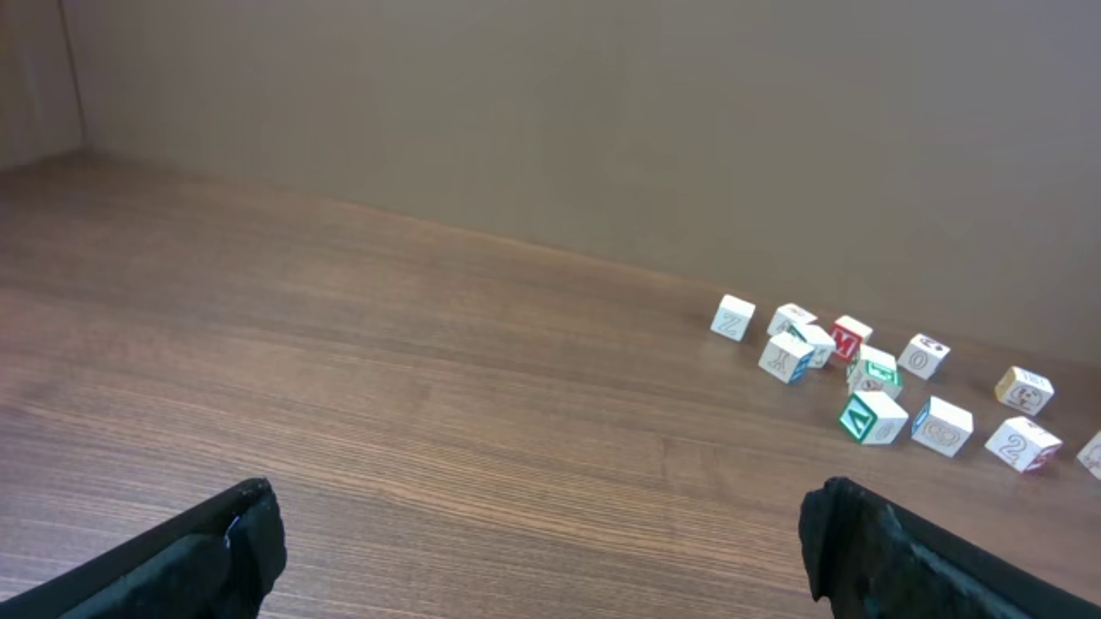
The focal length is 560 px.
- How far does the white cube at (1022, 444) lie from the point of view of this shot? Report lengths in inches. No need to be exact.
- Around 17 inches.
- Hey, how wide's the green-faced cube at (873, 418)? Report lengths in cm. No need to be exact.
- Roughly 4 centimeters.
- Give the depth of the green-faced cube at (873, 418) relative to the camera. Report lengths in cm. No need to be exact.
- It's 42 centimeters away.
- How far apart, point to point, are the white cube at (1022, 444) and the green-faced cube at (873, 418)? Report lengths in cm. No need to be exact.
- It's about 13 centimeters.
